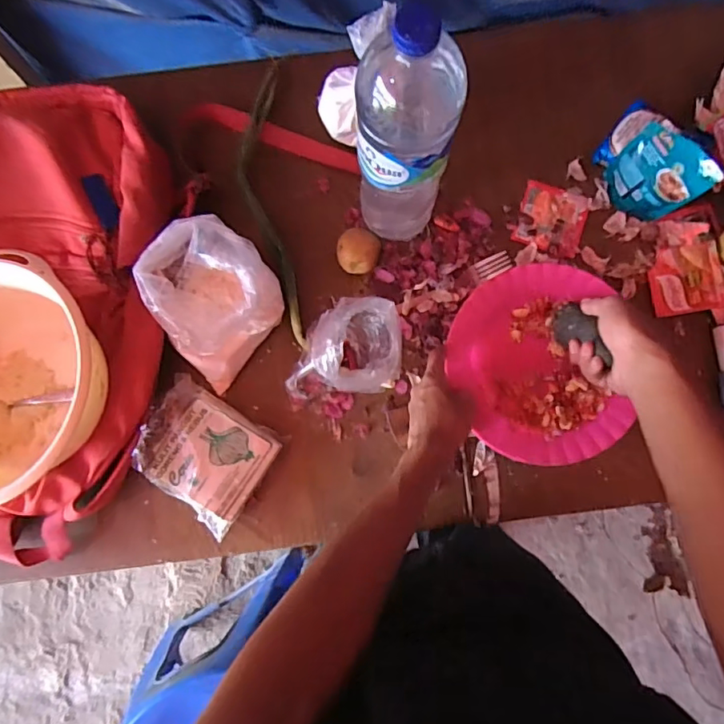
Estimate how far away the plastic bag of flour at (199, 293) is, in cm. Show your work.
Edges: (158, 235), (260, 344)
True span ≈ 16.3 cm
Span in the image = √((260 − 158)² + (344 − 235)²) = 149 px
Focal length ≈ 530 px
Distance from the camera = focal length × true span / span in the image = 530 × 16.3 / 149 = 58.0 cm
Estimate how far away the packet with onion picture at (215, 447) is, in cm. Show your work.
Edges: (148, 417), (253, 492)
True span ≈ 14.5 cm
Span in the image = √((253 − 148)² + (492 − 417)²) = 129 px
Distance from the camera = focal length × true span / span in the image = 530 × 14.5 / 129 = 59.6 cm
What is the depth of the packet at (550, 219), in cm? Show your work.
Edges: (519, 210), (583, 230)
True span ≈ 8.2 cm
Span in the image = √((583 − 519)² + (230 − 210)²) = 67 px
Distance from the camera = focal length × true span / span in the image = 530 × 8.2 / 67 = 64.9 cm
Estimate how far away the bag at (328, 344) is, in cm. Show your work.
Edges: (286, 380), (398, 379)
True span ≈ 12.2 cm
Span in the image = √((398 − 286)² + (380 − 379)²) = 112 px
Distance from the camera = focal length × true span / span in the image = 530 × 12.2 / 112 = 57.7 cm
